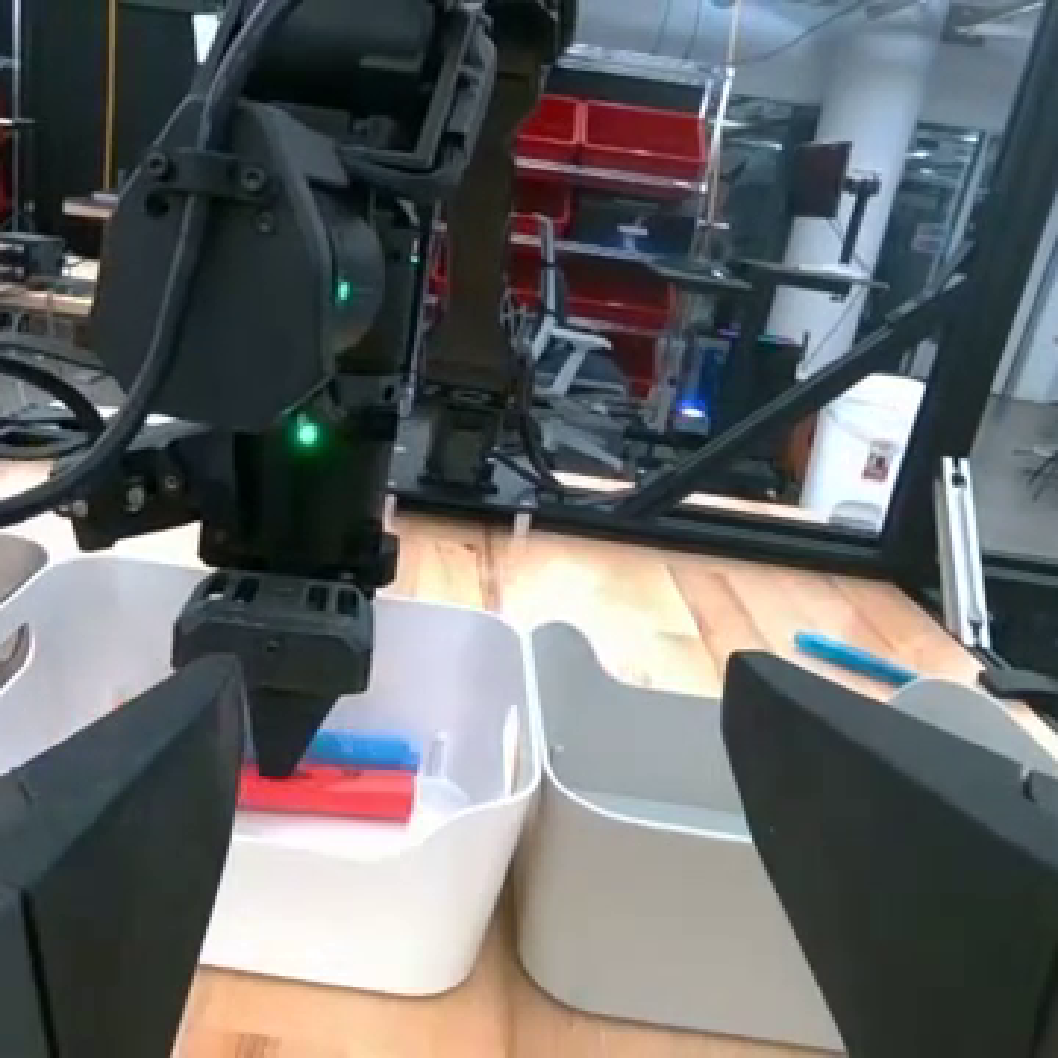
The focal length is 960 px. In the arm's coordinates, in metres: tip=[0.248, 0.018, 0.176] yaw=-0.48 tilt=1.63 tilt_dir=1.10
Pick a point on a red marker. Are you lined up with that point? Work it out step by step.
Red marker: at (324, 792)
Going straight down, the gripper lands: below the picture
Gap right in the picture ≈ -0.020 m
Gap up in the picture ≈ 0.237 m
Picture right, in the arm's axes = (cos(yaw), sin(yaw)) = (cos(-0.48), sin(-0.48)) = (0.887, -0.462)
Picture up, in the arm's axes = (-sin(yaw), cos(yaw)) = (0.462, 0.887)
Move = gap right × picture right + gap up × picture up = -0.020 × (0.887, -0.462) + 0.237 × (0.462, 0.887) = (0.092, 0.219) m
New position = tip + move = (0.248, 0.018) + (0.092, 0.219) = (0.340, 0.237) m
Length of the move = √(0.092² + 0.219²) = 0.238 m
Lined up (within 0.02 m)? 0.238 ≥ 0.02, so no
